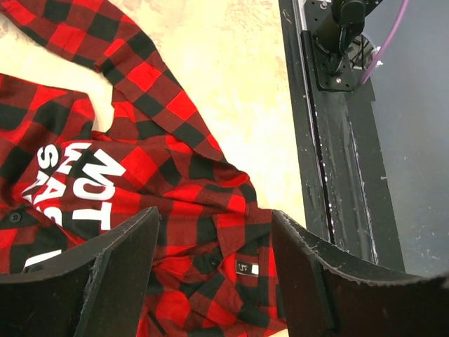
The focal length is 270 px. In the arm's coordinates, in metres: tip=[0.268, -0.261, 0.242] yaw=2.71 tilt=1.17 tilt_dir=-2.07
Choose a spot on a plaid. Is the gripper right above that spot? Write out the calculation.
Plaid: at (74, 180)
Going straight down, the gripper lands at: (194, 240)
Error right in the image ≈ -0.123 m
Error up in the image ≈ 0.051 m
Image right, in the arm's axes = (cos(yaw), sin(yaw)) = (cos(2.71), sin(2.71)) = (-0.908, 0.418)
Image up, in the arm's axes = (-sin(yaw), cos(yaw)) = (-0.418, -0.908)
Move = error right · image right + error up · image up = -0.123 · (-0.908, 0.418) + 0.051 · (-0.418, -0.908) = (0.090, -0.098) m
Target = tip + move = (0.268, -0.261) + (0.090, -0.098) = (0.358, -0.359) m
Distance to move = √(0.090² + (-0.098)²) = 0.133 m
Lined up (within 0.02 m)? 0.133 ≥ 0.02, so no
